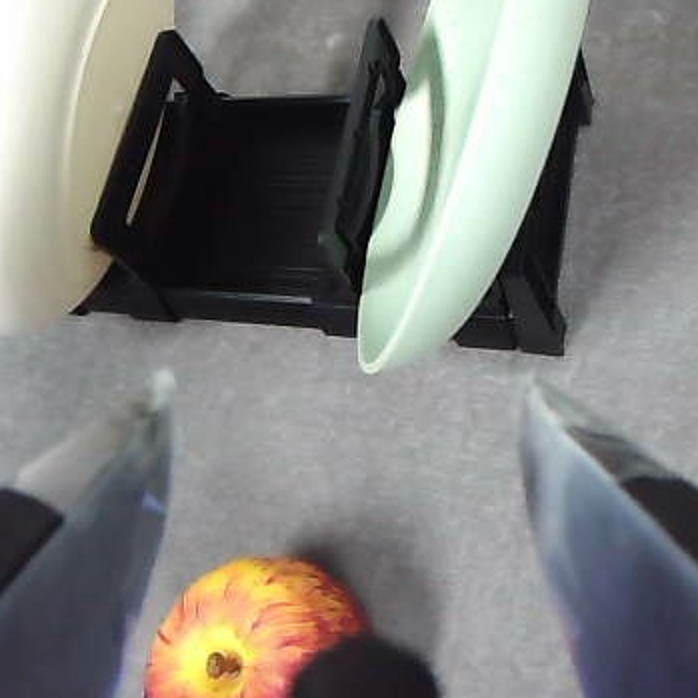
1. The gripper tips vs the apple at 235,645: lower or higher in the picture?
Higher.
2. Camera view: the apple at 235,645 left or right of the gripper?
left
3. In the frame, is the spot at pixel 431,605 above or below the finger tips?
Below.
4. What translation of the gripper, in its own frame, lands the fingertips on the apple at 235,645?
Left: 1.4 inches, then down: 5.8 inches, then forward: 3.9 inches.
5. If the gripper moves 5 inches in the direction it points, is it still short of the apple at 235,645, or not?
No.
